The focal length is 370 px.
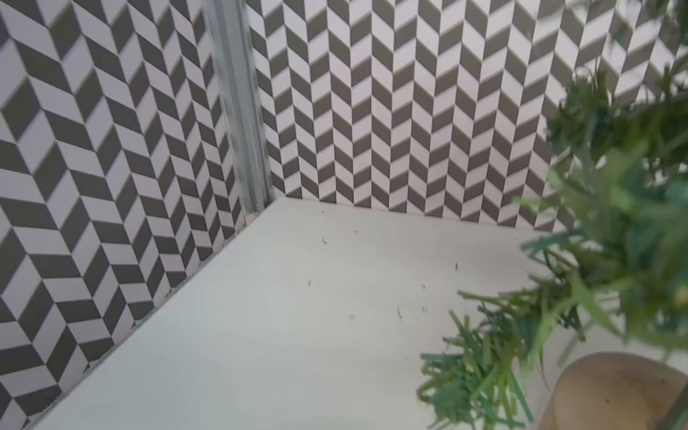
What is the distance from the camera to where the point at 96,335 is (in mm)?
329

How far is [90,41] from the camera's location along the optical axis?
30.8 centimetres

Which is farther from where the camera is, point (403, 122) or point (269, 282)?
point (403, 122)

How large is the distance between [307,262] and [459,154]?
22.9 centimetres

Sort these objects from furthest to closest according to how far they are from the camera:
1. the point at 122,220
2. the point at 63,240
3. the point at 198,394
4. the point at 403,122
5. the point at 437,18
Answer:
1. the point at 403,122
2. the point at 437,18
3. the point at 122,220
4. the point at 63,240
5. the point at 198,394

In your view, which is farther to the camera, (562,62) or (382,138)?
(382,138)

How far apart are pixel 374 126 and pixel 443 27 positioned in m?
0.13

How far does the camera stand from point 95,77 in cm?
31.6

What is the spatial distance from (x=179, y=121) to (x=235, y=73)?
0.297 ft

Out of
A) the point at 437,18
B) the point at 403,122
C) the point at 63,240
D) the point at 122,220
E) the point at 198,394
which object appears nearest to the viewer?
the point at 198,394

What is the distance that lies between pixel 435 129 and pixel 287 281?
0.25 meters

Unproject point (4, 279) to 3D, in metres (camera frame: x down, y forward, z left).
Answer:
(0.041, 0.267, 0.219)

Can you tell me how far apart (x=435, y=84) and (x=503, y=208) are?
17.7 centimetres

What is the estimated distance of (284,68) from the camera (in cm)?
47.1

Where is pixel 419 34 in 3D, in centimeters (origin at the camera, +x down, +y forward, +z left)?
(-18.9, 41.3, -8.7)

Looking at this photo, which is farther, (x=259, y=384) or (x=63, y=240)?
(x=63, y=240)

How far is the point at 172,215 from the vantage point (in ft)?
1.32

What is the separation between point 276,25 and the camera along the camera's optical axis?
452mm

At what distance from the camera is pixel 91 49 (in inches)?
12.21

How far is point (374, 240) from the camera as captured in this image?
1.408 feet

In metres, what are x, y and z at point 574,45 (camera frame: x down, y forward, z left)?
(-0.171, 0.375, -0.249)

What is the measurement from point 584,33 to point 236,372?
451 mm

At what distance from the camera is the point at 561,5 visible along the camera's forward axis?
0.36 m
